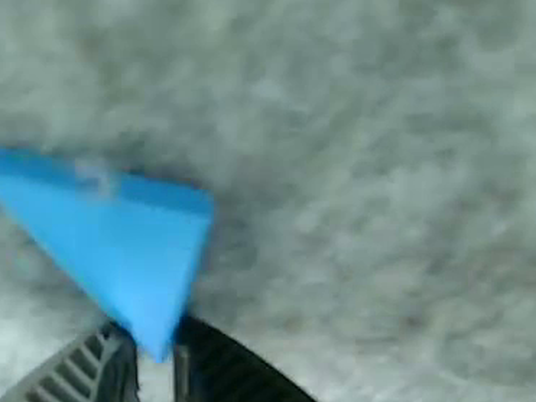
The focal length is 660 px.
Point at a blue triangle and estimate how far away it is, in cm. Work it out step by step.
Position in the image: (106, 230)
Edge pixels: (60, 267), (148, 178)
Apparent size = sqrt((148 - 60)**2 + (267 - 178)**2) = 125 px
Physical size ~ 1.9 cm
Depth = focal length * physical size / apparent size = 660 * 1.9 / 125 = 10.0 cm
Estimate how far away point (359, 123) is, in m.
0.09
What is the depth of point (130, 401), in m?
0.11
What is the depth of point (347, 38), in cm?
8.7
